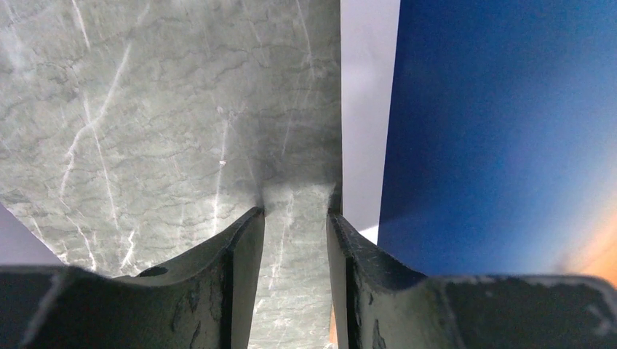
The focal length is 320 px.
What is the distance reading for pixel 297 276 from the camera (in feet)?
0.610

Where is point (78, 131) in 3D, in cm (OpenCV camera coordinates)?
(-9.5, -1.9, 12.9)

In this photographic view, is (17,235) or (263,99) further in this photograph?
(17,235)

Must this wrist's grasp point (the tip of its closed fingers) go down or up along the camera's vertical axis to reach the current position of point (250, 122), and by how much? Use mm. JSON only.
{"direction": "up", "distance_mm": 38}

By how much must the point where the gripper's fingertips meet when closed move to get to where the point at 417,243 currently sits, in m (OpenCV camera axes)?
(0.061, 0.016, 0.007)

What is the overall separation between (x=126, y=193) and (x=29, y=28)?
2.93 inches

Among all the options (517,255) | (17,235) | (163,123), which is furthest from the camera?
(17,235)

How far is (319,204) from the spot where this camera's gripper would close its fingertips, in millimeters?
13

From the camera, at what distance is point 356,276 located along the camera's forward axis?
0.074 m

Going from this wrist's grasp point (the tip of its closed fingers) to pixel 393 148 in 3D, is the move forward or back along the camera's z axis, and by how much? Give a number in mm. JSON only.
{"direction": "back", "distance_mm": 28}

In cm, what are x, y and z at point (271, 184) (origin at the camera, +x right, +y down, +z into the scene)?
(-1.6, 0.3, 14.1)

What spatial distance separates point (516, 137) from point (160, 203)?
0.512ft

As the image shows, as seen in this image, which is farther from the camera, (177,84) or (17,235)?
(17,235)

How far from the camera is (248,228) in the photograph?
0.111 metres

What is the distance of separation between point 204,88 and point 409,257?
12.7 centimetres

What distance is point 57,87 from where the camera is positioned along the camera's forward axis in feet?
0.383

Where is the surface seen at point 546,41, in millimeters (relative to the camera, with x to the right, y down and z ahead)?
(71, -40, 92)

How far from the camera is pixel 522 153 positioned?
4.62 inches

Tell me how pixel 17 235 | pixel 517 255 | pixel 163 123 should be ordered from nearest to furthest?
pixel 163 123, pixel 517 255, pixel 17 235

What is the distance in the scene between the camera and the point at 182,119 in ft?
0.401

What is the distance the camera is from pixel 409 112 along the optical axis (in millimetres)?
111

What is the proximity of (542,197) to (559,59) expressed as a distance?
0.200 feet

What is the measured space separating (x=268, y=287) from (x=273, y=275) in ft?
0.047

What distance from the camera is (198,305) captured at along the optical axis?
0.062 metres

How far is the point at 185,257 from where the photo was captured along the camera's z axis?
86 mm

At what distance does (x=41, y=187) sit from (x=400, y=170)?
16.9 cm
